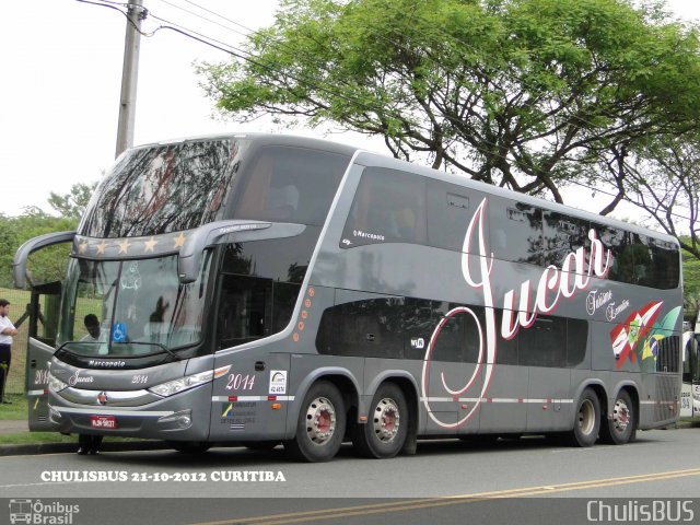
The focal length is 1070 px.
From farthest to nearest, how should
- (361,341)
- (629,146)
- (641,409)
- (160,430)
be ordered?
(629,146) > (641,409) > (361,341) > (160,430)

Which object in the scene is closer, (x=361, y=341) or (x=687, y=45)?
(x=361, y=341)

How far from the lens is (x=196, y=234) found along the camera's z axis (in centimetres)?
1266

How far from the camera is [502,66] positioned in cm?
2458

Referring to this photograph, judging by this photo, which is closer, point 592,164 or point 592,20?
point 592,20

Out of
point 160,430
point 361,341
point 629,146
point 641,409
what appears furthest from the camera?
point 629,146

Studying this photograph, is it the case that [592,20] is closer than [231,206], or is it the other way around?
[231,206]

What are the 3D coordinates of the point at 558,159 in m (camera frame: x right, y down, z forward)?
(5.48, -2.72, 28.11)

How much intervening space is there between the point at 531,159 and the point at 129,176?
15677 millimetres

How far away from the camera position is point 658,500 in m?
11.3

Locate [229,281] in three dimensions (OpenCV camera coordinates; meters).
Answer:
(-1.50, 0.24, 13.23)

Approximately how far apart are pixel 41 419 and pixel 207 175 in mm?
3922

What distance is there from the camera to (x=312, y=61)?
26.3 metres

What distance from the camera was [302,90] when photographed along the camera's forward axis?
26.9 m

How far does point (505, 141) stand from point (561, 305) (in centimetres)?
819

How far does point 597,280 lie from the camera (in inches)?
822

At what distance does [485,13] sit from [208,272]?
47.6 ft

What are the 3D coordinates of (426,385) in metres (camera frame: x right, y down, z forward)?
(1.16, 1.87, 16.28)

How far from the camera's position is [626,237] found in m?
22.0

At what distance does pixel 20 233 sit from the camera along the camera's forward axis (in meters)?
62.4

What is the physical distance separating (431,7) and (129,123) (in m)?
10.3

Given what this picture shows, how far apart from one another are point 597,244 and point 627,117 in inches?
310

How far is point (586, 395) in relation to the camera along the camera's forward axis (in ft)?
67.7
